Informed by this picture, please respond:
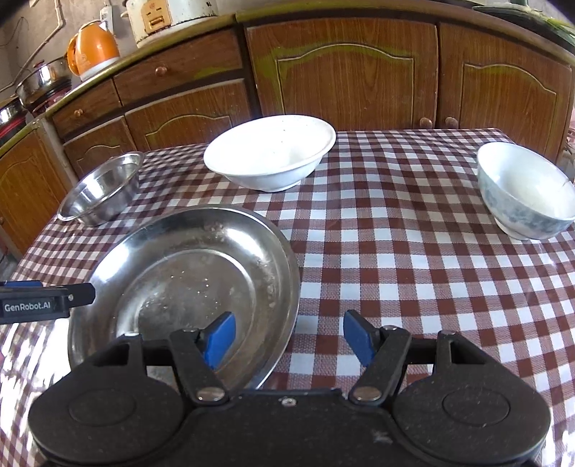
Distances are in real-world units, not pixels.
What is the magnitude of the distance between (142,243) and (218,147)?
14.6cm

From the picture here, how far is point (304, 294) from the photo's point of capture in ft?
0.669

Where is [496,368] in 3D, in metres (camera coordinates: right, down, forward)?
(0.060, 0.033, 0.054)

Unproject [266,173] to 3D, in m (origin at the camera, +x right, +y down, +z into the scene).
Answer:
(-0.021, -0.073, 0.240)

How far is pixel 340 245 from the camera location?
0.766ft

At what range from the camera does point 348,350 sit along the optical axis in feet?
0.551

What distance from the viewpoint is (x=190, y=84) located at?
49.7 cm

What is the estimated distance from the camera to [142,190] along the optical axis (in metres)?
0.369

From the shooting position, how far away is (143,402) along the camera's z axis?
49mm

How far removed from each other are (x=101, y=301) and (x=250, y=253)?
15.6 centimetres

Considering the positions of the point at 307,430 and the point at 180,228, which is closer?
the point at 307,430

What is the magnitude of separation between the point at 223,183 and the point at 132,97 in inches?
19.41

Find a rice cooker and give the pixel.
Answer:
(168, 15)

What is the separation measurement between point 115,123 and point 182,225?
60.9cm

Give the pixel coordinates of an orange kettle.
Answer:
(93, 50)

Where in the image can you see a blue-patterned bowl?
(524, 190)

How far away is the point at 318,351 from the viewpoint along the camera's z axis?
0.559 feet

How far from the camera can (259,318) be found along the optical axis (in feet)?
0.616

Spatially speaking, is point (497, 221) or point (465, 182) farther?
point (465, 182)

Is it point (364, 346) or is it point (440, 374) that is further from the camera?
point (364, 346)
